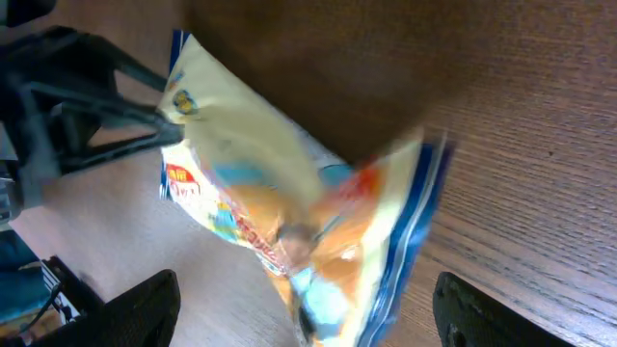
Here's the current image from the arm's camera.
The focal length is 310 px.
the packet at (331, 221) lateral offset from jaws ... 1.3 cm to the right
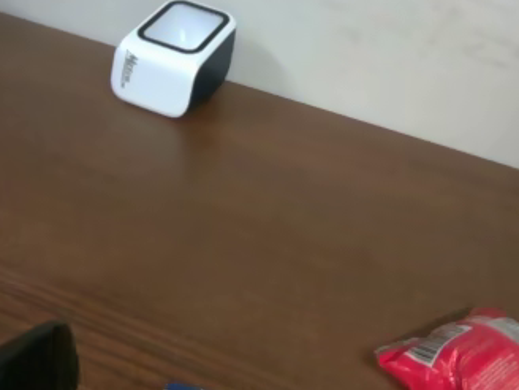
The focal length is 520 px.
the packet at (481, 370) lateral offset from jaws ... 8.5 cm to the right
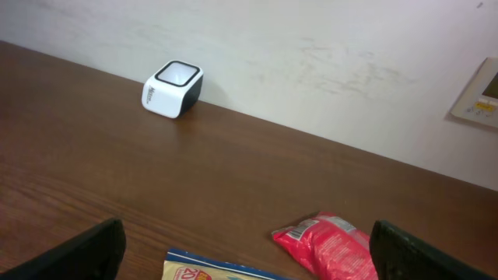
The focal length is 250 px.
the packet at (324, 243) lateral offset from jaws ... 8.5 cm to the right
